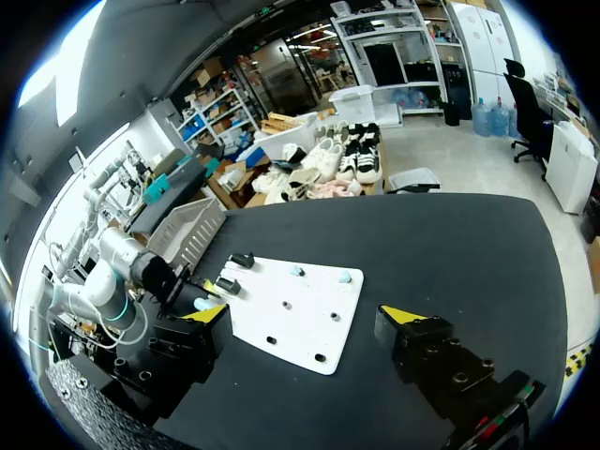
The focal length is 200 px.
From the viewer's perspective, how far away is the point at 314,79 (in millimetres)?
3409

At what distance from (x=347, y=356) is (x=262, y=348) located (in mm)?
126

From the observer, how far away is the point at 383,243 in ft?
1.003

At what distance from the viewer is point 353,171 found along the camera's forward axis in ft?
2.738

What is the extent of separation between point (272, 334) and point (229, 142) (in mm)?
3888

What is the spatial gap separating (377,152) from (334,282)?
76.2 cm

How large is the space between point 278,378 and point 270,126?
1448 mm

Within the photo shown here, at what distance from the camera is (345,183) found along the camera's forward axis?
76.0 centimetres

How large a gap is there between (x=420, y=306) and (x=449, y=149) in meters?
2.134

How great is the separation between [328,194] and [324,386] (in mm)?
629

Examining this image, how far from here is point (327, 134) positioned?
1140 mm

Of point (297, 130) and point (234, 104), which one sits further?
point (234, 104)

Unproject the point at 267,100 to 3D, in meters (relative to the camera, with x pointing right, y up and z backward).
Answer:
(-0.676, 2.486, -2.995)

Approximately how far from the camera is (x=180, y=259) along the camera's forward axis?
443 mm

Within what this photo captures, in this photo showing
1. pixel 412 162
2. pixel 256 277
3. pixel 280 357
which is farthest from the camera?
pixel 412 162

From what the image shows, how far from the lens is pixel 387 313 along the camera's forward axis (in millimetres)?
87

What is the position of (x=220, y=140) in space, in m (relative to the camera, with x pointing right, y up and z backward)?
(-1.741, 1.989, -3.524)

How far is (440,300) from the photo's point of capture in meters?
0.207

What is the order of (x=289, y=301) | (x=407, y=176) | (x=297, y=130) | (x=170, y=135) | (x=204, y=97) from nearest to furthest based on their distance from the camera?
(x=289, y=301) < (x=297, y=130) < (x=407, y=176) < (x=204, y=97) < (x=170, y=135)

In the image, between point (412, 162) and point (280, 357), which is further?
point (412, 162)

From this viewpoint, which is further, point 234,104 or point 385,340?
point 234,104

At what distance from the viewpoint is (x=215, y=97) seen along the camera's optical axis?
2.808m

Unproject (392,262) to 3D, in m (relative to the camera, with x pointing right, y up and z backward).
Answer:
(0.133, -0.040, -0.278)
